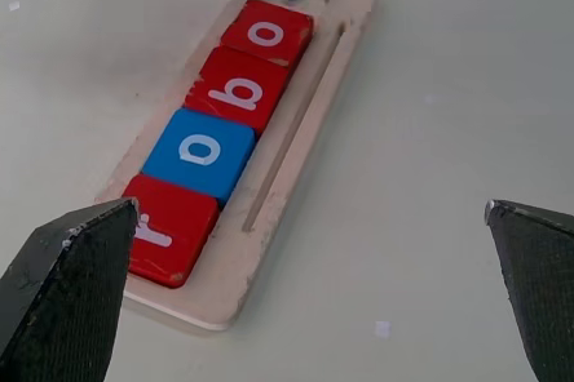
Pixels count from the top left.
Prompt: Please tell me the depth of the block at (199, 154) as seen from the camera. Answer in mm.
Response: About 184 mm.

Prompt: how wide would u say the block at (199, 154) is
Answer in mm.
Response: About 33 mm.

